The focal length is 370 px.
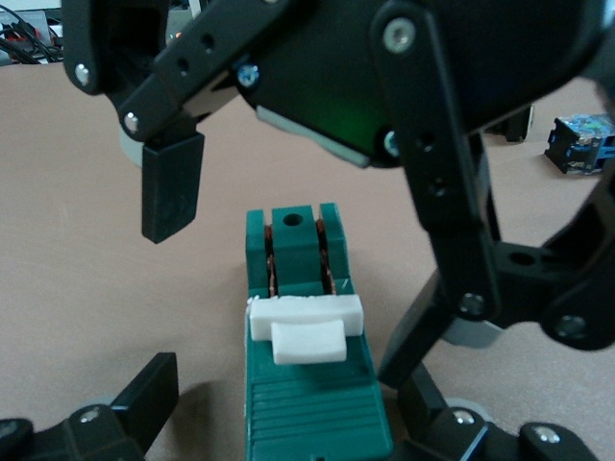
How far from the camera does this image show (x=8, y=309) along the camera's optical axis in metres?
0.192

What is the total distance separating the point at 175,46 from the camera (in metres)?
0.090

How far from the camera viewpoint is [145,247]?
0.739ft

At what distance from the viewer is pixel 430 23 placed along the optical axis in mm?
64

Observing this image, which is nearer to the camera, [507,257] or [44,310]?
[507,257]

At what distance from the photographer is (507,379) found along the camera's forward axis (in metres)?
0.149

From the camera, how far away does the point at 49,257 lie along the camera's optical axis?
0.222 m

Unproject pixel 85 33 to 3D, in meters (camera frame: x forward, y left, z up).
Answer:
(0.103, 0.063, 0.056)

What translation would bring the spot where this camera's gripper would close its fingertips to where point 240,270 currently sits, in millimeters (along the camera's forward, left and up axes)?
(42, 28, 42)

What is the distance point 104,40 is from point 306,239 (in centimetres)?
9.3

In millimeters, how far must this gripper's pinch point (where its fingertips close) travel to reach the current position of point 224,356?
29

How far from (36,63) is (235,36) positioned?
0.694 metres

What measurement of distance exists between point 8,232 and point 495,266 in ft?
0.949

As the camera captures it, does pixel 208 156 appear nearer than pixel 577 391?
No

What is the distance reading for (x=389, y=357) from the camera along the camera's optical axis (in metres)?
0.111

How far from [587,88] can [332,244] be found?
1.315 ft

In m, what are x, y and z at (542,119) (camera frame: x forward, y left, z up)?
(0.336, -0.211, 0.105)

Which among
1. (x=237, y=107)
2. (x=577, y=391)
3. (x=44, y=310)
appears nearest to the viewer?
(x=577, y=391)

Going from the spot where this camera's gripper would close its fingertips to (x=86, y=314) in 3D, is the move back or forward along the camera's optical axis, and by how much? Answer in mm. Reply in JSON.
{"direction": "forward", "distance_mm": 22}

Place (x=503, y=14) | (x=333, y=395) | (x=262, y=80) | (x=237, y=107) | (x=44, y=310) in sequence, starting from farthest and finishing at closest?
(x=237, y=107) > (x=44, y=310) > (x=333, y=395) > (x=262, y=80) > (x=503, y=14)

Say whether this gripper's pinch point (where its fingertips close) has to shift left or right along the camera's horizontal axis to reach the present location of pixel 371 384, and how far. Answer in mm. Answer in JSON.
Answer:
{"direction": "right", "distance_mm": 30}

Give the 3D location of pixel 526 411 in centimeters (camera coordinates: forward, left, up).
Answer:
(14.0, -8.2, -6.7)

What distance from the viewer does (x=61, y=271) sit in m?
0.212

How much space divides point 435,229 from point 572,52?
3.8 centimetres

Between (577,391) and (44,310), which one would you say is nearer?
(577,391)

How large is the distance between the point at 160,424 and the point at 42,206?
8.32 inches

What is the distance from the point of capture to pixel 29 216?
25.7 centimetres
